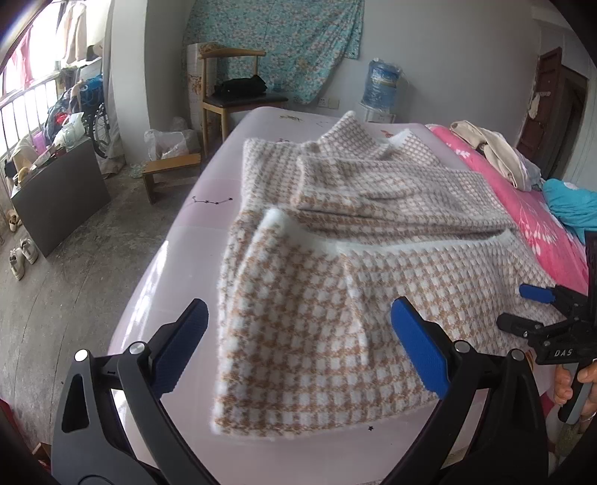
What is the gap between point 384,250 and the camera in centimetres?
20.0

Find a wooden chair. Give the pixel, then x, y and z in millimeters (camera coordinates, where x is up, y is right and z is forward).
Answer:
(241, 104), at (661, -288, 971)

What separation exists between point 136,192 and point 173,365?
1.326 meters

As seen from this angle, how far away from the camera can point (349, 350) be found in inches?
5.58

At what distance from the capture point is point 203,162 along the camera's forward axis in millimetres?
1306

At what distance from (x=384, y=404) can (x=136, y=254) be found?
958 mm

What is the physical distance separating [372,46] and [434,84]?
0.668 m

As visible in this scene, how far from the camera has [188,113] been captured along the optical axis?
1.389m

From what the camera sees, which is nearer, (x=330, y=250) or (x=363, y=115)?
(x=330, y=250)

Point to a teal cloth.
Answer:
(571, 205)

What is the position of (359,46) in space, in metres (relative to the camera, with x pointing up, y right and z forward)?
(1.478, 0.456, 1.262)

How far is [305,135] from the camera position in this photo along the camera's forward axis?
460 millimetres

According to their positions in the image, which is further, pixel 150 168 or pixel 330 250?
pixel 150 168

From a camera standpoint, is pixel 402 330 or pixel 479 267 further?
pixel 479 267

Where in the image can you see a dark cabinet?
(60,198)

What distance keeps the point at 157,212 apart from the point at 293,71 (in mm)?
1391

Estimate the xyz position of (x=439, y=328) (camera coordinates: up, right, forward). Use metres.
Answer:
(-0.037, 0.057, 0.075)

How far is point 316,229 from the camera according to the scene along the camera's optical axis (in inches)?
9.18

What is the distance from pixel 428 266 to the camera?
187 mm

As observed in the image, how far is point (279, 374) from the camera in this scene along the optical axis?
128 millimetres

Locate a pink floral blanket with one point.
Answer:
[522,209]

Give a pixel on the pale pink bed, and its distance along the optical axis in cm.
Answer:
[209,194], 27.6 cm

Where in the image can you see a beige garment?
(496, 149)
